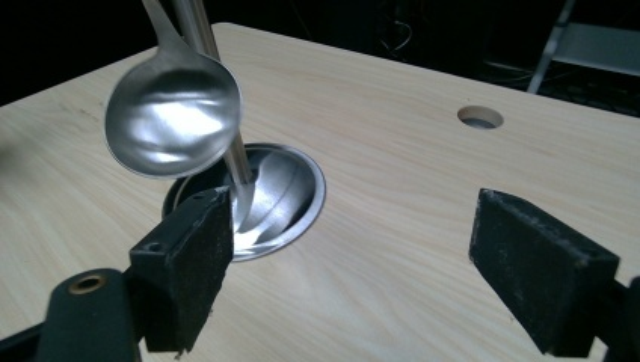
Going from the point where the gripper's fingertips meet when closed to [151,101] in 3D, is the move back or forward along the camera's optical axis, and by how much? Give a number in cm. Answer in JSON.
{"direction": "forward", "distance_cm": 5.2}

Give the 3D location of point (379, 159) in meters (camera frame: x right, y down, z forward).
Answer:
(0.061, -0.023, 0.327)

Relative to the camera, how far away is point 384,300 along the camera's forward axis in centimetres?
22.2

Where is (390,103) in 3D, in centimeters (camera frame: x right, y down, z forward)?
(8.7, -9.6, 40.0)

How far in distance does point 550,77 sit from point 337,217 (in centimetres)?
181.7

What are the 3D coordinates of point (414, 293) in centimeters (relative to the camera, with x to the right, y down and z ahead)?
(6.6, 7.7, 22.4)

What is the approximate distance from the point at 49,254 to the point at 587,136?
512mm

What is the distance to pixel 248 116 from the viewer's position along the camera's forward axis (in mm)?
397

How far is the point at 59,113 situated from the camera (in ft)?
1.414

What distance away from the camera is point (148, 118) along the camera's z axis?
6.41 inches

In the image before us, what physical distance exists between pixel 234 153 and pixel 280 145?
0.272 feet

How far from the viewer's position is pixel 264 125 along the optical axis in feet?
1.250

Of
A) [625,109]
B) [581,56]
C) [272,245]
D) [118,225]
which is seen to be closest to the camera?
[272,245]

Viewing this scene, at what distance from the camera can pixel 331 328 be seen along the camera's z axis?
211 mm

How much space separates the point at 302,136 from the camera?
1.188ft

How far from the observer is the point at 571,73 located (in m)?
1.574

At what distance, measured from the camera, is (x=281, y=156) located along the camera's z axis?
33.0cm

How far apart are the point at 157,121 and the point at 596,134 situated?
404 millimetres

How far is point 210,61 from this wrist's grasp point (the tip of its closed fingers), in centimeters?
10.8

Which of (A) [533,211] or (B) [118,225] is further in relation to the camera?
(B) [118,225]

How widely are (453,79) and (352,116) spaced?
160 millimetres

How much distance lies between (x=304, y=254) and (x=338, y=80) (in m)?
0.280

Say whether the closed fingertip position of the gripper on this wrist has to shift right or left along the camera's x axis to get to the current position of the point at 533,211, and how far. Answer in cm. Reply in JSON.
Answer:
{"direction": "right", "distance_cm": 4.2}

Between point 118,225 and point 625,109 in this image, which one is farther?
point 625,109

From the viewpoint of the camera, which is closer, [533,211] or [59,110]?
[533,211]

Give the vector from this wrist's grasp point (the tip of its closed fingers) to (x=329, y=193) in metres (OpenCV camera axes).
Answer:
(0.001, 0.003, 0.185)

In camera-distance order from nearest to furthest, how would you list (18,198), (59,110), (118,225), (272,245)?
(272,245)
(118,225)
(18,198)
(59,110)
